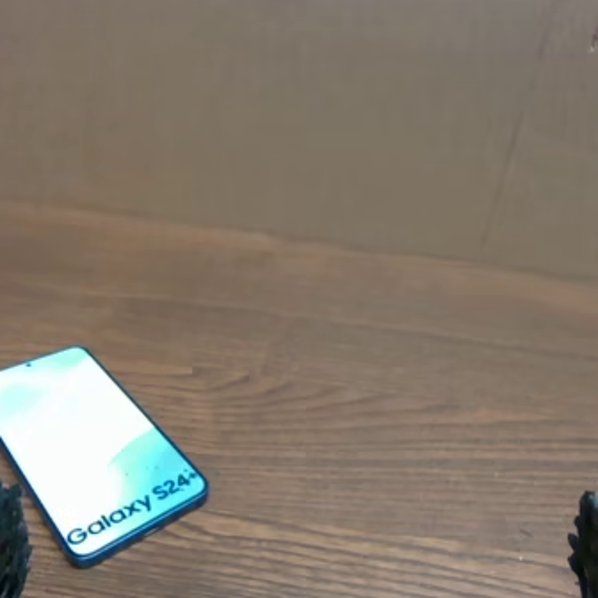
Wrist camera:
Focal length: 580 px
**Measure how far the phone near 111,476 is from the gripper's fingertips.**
Around 0.235 meters.

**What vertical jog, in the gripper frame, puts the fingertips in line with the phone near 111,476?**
0.135 meters down.

